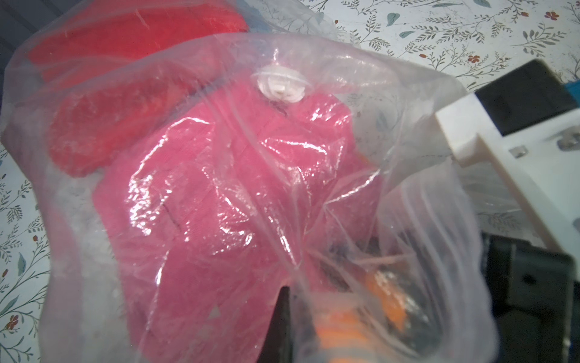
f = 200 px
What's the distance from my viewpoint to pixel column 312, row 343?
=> roughly 0.07 m
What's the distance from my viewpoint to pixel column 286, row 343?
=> roughly 0.07 m
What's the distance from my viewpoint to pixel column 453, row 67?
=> roughly 0.28 m
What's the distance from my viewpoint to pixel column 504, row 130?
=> roughly 0.09 m
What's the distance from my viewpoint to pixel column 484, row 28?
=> roughly 0.30 m
